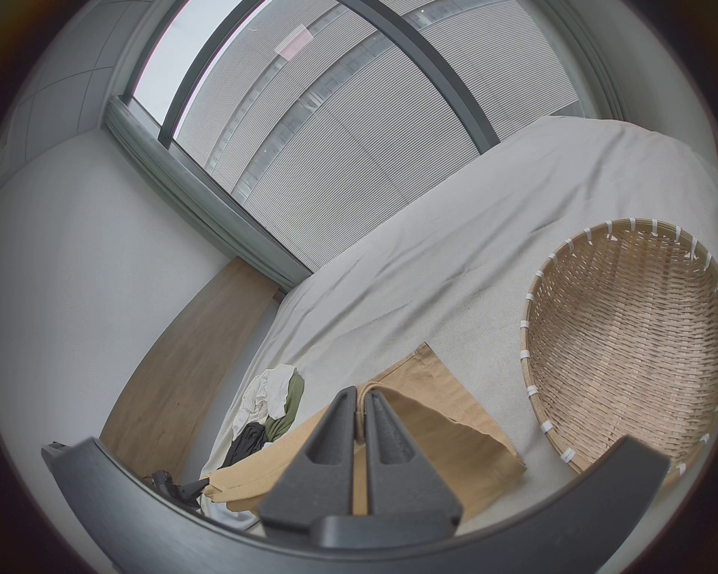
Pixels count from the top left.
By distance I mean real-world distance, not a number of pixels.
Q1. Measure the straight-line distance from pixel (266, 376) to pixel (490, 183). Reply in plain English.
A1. Close to 36.8 inches.

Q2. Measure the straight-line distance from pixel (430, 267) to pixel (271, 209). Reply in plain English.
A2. Close to 44.3 inches.

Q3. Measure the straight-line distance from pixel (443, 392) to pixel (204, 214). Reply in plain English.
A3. Close to 59.8 inches.

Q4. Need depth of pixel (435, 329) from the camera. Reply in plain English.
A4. Roughly 12.8 inches.

